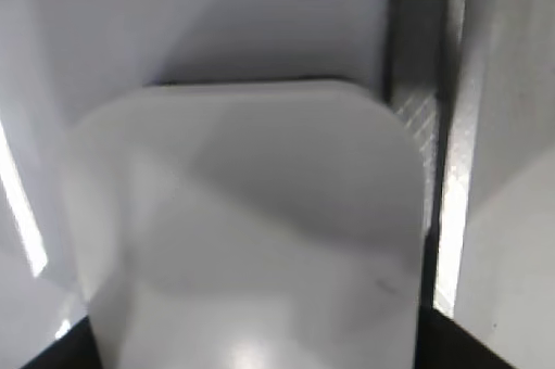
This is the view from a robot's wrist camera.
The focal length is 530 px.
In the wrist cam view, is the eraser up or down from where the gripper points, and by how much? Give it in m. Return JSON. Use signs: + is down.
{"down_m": -0.022}
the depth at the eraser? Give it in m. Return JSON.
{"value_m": 0.098}
